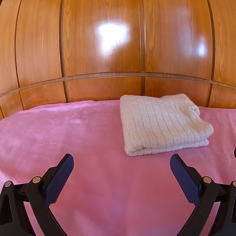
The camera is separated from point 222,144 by 23.3 cm.
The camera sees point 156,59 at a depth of 49.9 cm.
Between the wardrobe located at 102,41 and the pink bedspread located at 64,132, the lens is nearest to the pink bedspread.
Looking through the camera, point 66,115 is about 41.4 cm away.
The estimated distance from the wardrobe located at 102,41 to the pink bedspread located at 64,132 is 44.8 cm.
